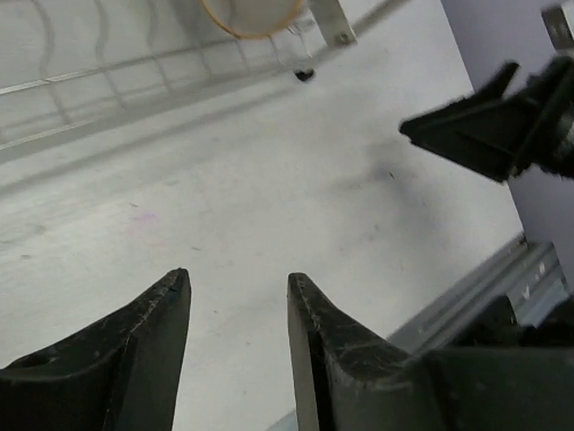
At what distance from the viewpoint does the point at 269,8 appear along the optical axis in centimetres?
32.7

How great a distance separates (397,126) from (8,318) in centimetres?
45.8

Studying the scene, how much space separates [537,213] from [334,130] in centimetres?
44.3

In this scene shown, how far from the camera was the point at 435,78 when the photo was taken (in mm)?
644

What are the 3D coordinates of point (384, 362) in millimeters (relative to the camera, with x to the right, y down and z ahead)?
(16, 24, 74)

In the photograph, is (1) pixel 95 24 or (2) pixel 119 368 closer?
(2) pixel 119 368

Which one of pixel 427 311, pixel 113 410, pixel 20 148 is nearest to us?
pixel 113 410

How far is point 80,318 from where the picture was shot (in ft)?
0.909

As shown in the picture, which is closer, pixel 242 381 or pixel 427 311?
pixel 242 381

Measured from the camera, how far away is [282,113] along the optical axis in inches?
17.16

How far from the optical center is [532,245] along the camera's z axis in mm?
744

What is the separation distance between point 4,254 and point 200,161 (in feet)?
0.528

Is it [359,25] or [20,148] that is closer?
[20,148]

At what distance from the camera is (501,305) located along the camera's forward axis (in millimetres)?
596

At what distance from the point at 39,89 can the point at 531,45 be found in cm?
66.9

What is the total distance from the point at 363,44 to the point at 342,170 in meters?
0.178

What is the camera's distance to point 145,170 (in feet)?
1.083

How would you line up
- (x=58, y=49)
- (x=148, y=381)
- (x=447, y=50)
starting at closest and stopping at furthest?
(x=148, y=381), (x=58, y=49), (x=447, y=50)

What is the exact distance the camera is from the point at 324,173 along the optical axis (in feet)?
1.494

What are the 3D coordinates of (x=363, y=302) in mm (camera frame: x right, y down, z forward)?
(75, 87, 451)

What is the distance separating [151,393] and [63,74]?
28.2 cm

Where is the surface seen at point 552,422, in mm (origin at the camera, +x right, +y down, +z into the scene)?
(18, 14, 32)

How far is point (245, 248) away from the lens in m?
0.373
